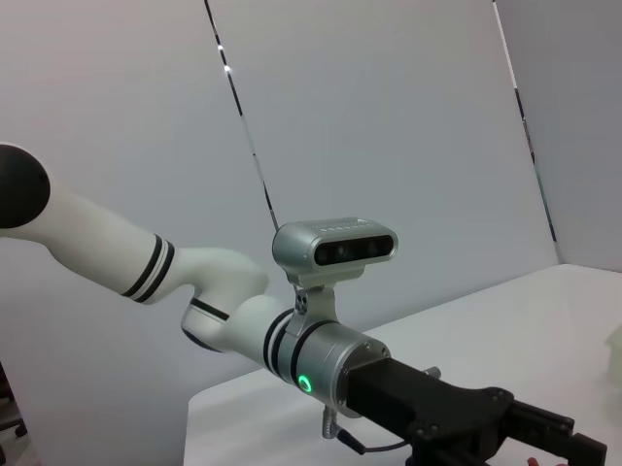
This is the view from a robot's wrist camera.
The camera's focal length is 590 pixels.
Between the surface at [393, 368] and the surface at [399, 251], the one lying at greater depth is the surface at [399, 251].
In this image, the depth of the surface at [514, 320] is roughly 29.3 inches.
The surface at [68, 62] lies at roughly 31.7 inches from the camera.
